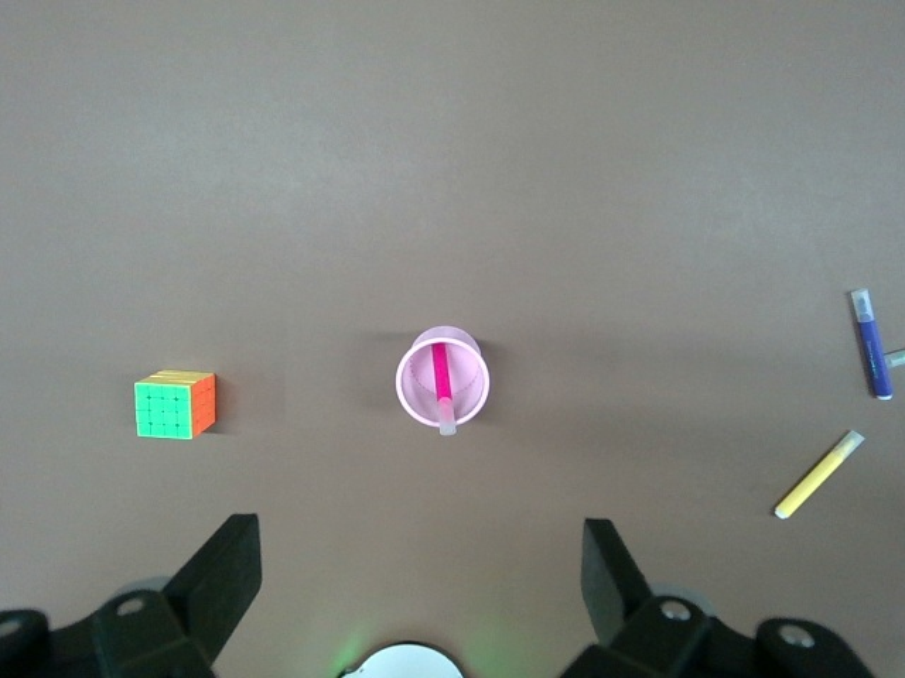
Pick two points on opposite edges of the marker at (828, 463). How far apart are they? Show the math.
Physical size ≈ 13.1 cm
Edge pixels: (778, 516), (858, 433)
Apparent size = sqrt((858 - 778)^2 + (516 - 433)^2) = 115 px
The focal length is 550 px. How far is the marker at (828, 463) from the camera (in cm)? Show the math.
Distance from the camera = focal length * physical size / apparent size = 550 * 13.1 / 115 = 62.7 cm
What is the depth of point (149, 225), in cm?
60.0
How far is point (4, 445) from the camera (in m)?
0.649
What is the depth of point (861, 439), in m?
0.631
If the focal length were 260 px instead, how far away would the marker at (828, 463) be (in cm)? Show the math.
Distance from the camera = focal length * physical size / apparent size = 260 * 13.1 / 115 = 29.6 cm
